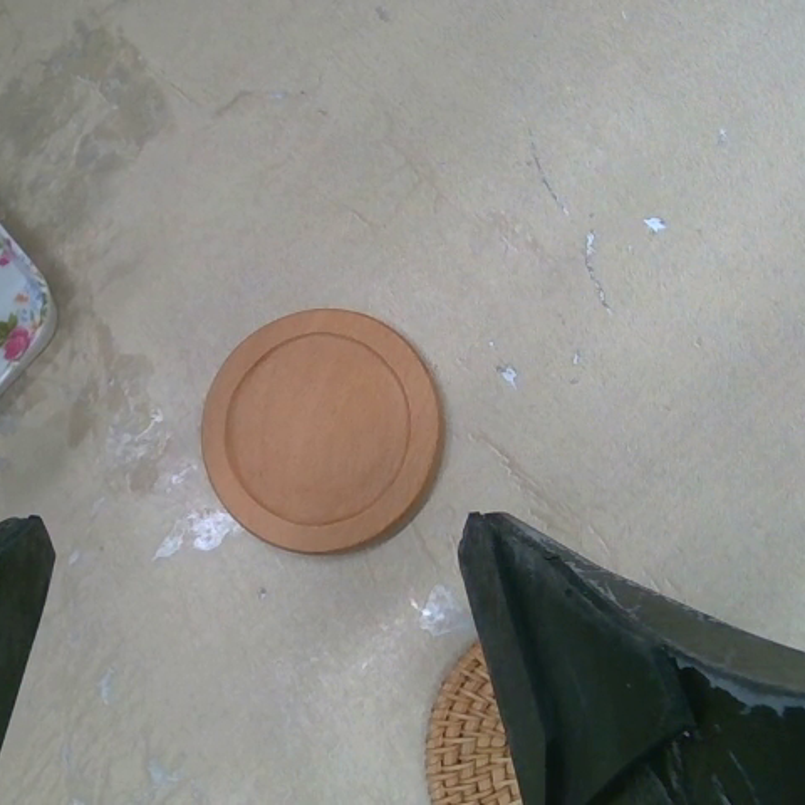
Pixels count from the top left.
Ignore everything else; how wide is the smooth tan round coaster at column 322, row 423?
Answer: 89 millimeters.
